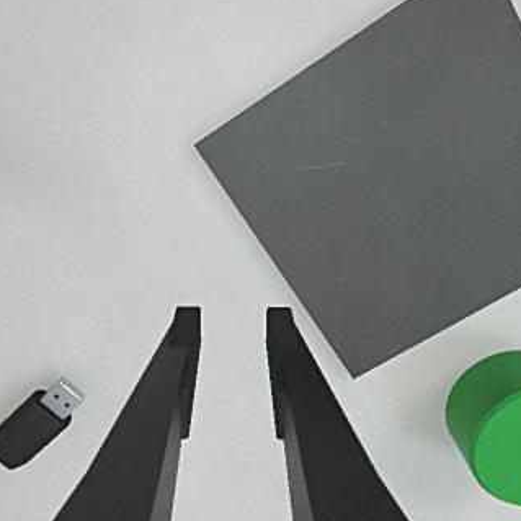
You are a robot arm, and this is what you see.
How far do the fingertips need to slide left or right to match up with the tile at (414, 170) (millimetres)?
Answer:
right: 60mm
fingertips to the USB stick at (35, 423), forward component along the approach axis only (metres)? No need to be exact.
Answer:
0.06m
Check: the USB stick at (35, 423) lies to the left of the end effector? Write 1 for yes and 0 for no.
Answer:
1
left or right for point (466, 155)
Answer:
right
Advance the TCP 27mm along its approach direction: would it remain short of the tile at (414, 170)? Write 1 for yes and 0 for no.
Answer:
1
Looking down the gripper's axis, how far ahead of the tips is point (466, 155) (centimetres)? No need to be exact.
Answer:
6cm
